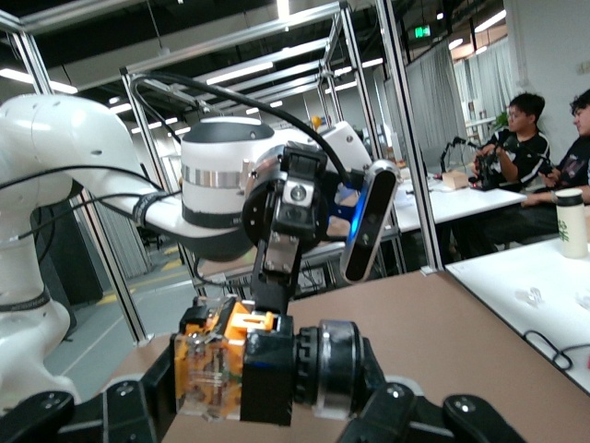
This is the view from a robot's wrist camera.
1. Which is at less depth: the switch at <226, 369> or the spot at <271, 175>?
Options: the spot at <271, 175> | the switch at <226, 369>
the switch at <226, 369>
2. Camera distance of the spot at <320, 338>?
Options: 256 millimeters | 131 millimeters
131 millimeters
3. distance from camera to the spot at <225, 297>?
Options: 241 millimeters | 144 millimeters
144 millimeters
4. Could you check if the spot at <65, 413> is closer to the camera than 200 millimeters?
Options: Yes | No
Yes
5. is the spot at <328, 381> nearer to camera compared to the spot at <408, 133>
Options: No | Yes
Yes
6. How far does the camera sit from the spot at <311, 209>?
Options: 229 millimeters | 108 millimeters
229 millimeters
